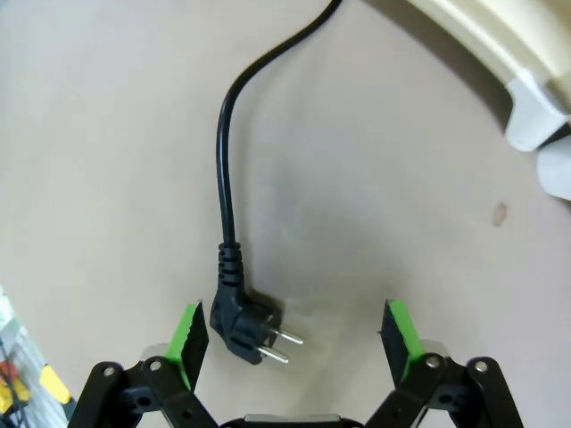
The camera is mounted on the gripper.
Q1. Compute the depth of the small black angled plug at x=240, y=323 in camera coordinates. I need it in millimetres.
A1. 168mm

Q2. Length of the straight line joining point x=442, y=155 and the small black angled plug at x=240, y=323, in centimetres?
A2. 15cm

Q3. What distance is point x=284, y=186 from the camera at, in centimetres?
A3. 19cm

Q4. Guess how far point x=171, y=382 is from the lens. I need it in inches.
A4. 3in

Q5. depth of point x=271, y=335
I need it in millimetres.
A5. 175mm

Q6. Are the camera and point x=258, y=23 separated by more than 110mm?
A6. Yes

